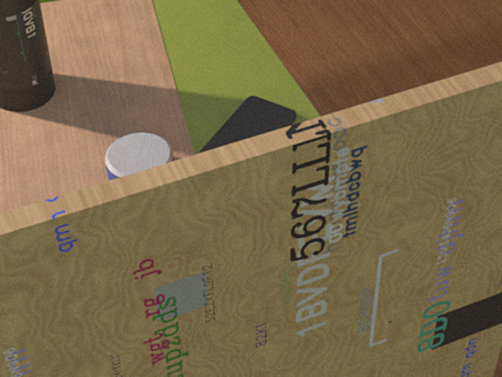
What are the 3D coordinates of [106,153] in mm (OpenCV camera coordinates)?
(-180, -44, 1329)

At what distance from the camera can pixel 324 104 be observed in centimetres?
242.7

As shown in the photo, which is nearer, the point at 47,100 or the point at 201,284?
the point at 201,284

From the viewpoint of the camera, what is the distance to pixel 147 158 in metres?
1.318

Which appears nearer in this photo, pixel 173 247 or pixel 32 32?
pixel 173 247

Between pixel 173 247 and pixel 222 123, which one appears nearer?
pixel 173 247

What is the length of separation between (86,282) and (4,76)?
0.652 meters

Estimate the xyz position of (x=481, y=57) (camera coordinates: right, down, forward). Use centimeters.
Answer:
(55.0, -31.1, 253.9)

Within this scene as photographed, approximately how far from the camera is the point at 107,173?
1.324 meters

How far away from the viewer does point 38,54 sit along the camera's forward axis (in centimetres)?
139.0

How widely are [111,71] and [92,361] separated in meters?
0.689

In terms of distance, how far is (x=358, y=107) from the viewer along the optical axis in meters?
0.829

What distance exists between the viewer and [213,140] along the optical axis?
1.378 meters

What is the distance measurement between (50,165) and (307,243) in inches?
22.29

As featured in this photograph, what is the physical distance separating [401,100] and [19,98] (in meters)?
0.724

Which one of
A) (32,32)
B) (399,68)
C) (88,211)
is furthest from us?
(399,68)

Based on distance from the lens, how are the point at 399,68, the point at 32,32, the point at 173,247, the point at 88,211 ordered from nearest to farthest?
1. the point at 88,211
2. the point at 173,247
3. the point at 32,32
4. the point at 399,68

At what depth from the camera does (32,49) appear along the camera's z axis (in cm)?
137.5

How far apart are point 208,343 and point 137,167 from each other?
1.392 feet

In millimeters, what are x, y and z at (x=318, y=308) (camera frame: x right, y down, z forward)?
(60, 108, 959)

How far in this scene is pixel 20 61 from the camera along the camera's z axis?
137.6 centimetres

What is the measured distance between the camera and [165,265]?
833 millimetres

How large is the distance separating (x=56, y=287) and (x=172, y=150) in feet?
1.800
